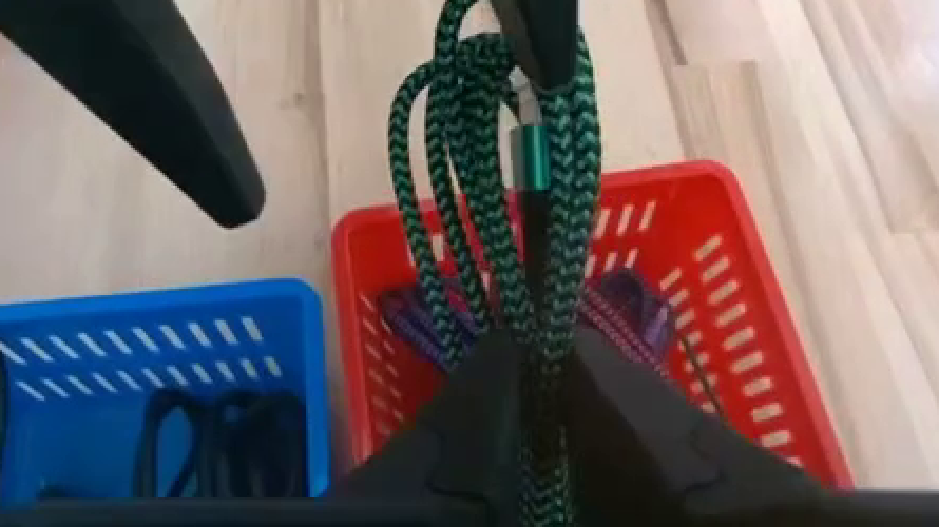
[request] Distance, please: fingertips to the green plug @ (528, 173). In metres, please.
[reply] 0.034 m
